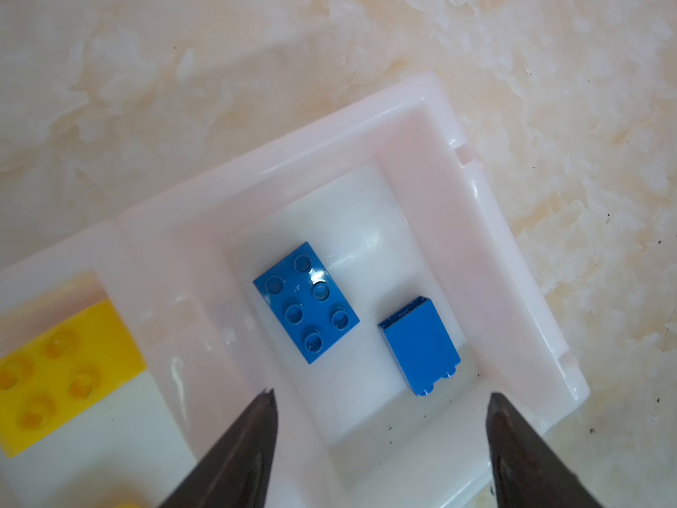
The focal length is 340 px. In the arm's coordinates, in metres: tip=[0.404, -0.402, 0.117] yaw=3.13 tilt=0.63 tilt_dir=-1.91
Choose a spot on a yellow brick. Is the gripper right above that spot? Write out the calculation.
Yellow brick: pixel (81, 359)
Where the gripper would land: (338, 337)
Error right in the picture ≈ -0.102 m
Error up in the picture ≈ 0.005 m (measured in the arm's xy plane; from this camera angle, the point appears below the landing spot)
Picture right, in the arm's axes = (cos(yaw), sin(yaw)) = (cos(3.13), sin(3.13)) = (-1.000, 0.012)
Picture up, in the arm's axes = (-sin(yaw), cos(yaw)) = (-0.012, -1.000)
Move = error right · picture right + error up · picture up = -0.102 · (-1.000, 0.012) + 0.005 · (-0.012, -1.000) = (0.102, -0.006) m
Goal = tip + move = (0.404, -0.402) + (0.102, -0.006) = (0.506, -0.408) m
Length of the move = √(0.102² + (-0.006)²) = 0.102 m
Lined up (within 0.02 m)? 0.102 ≥ 0.02, so no
